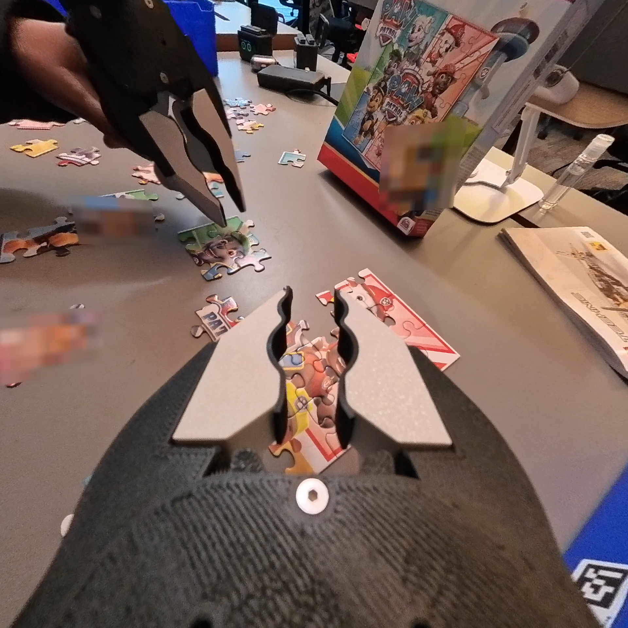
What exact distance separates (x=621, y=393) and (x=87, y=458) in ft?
1.278

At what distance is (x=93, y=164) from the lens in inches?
13.04

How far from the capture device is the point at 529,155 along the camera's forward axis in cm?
220.0

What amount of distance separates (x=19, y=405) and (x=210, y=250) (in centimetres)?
17.7

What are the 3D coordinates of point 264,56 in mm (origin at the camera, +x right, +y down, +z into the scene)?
(-112, -577, 590)

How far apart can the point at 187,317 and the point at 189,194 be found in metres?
0.108

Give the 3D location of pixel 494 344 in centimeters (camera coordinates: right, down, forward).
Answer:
(15.8, 2.7, 23.1)

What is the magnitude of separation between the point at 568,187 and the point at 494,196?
0.278ft

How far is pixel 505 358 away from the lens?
0.223 meters

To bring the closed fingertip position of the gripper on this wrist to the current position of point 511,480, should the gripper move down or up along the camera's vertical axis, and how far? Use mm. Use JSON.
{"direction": "down", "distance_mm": 50}

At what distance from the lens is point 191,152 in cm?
26.6

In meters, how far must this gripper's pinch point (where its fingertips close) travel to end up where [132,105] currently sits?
0.191

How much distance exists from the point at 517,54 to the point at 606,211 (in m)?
0.335

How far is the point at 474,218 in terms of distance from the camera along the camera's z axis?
334 mm

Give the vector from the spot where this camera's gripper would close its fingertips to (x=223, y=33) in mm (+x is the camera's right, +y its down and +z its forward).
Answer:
(-227, -691, 509)

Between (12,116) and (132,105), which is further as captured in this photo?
(12,116)

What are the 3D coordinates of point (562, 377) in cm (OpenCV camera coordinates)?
(20.6, 5.2, 21.8)

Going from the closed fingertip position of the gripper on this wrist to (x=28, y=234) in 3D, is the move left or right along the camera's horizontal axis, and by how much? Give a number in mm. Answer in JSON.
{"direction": "left", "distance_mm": 276}

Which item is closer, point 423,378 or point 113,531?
point 113,531

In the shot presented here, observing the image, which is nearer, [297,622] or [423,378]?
[297,622]

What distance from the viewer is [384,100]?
0.913 ft

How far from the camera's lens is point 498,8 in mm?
201

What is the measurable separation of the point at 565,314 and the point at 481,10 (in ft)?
0.889

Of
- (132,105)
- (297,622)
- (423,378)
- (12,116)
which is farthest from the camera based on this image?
(12,116)

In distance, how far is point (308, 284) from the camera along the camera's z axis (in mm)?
252

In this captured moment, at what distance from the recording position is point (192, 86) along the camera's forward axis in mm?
217

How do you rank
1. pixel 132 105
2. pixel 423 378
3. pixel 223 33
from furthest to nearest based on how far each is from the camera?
pixel 223 33, pixel 132 105, pixel 423 378
